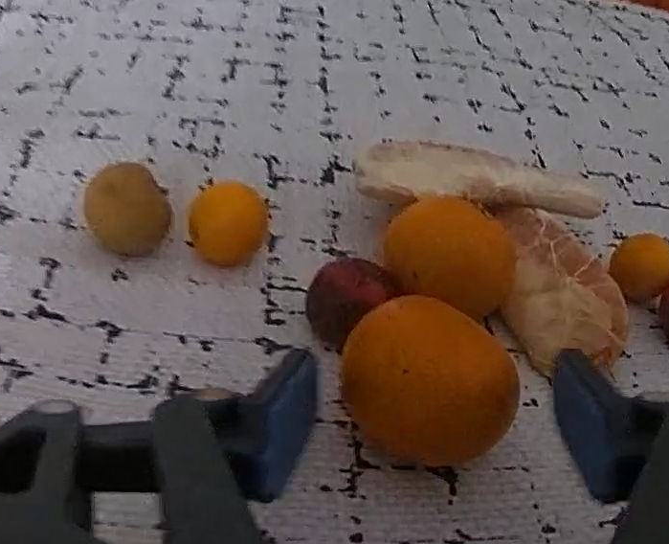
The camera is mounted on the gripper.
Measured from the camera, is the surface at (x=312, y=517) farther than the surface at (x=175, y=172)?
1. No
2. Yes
1. No
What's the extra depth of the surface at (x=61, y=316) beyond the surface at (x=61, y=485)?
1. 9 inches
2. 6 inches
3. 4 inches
3. 4 inches
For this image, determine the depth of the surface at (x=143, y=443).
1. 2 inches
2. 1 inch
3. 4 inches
3. 4 inches
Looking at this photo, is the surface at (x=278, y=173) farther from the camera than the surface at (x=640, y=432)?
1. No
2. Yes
2. Yes
